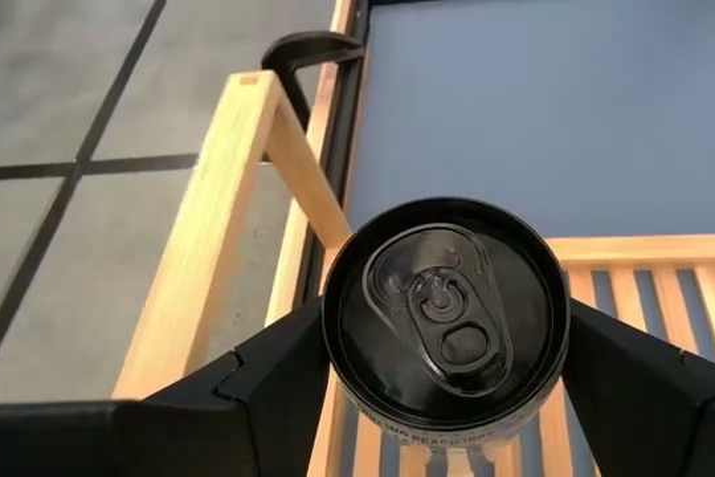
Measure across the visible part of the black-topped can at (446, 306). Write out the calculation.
Physical span ~ 5.5 cm
Opposite edges: (446, 198), (446, 447)
Apparent span = 447 - 198 = 249 px
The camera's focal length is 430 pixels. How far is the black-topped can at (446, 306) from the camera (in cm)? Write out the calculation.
Distance = focal length * physical span / apparent span = 430 * 5.5 / 249 = 9.5 cm
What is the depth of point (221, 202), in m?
0.142
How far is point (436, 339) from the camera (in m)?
0.091
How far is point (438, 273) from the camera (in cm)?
9.7
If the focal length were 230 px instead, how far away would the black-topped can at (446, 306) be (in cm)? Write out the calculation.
Distance = focal length * physical span / apparent span = 230 * 5.5 / 249 = 5.1 cm
